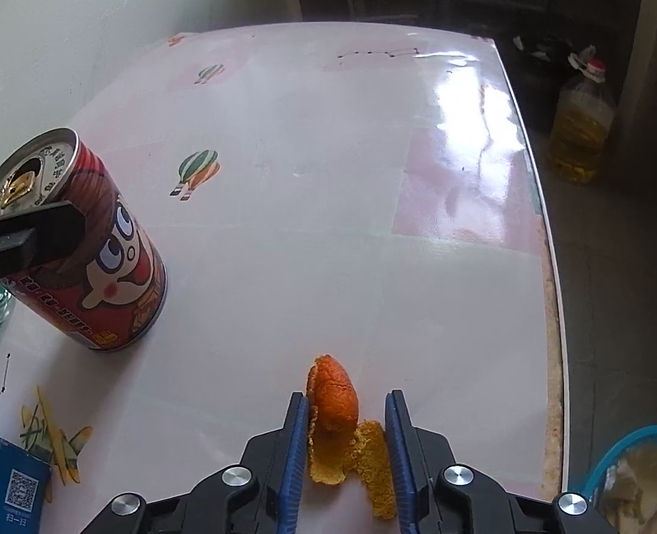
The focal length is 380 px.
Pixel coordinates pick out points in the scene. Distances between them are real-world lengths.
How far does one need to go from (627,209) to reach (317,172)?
970 mm

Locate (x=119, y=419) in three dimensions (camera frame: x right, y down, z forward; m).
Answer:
(-0.094, 0.064, 0.137)

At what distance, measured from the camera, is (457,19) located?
1096mm

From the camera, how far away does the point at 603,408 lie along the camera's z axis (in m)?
0.490

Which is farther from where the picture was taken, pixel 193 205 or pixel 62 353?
pixel 193 205

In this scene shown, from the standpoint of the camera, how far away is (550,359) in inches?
4.82

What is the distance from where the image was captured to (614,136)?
0.725m

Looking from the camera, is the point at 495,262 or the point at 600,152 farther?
the point at 600,152

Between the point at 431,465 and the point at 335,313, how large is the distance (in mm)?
83

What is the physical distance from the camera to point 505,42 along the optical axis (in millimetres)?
939

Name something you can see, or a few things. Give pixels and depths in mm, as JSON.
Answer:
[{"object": "curled orange peel", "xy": [335, 402], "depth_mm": 111}, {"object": "glossy pink-and-white checked tabletop", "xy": [341, 189], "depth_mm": 201}]

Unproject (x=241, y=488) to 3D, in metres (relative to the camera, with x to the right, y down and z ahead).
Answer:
(-0.019, 0.046, 0.067)

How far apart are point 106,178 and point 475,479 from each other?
0.151 metres

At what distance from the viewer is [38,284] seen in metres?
0.107

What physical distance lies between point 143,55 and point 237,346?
2.189 feet

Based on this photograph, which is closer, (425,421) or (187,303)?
(425,421)

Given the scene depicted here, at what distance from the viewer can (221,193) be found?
0.218 meters

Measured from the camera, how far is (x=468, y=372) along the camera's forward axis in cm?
12.6
